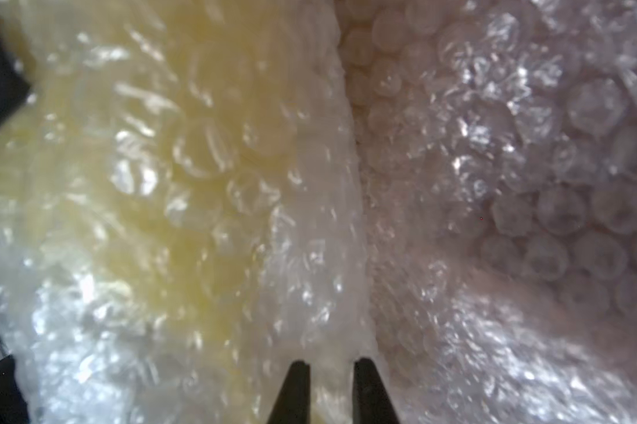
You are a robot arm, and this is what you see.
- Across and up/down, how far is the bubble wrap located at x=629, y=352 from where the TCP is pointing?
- Right 67 mm, up 11 mm
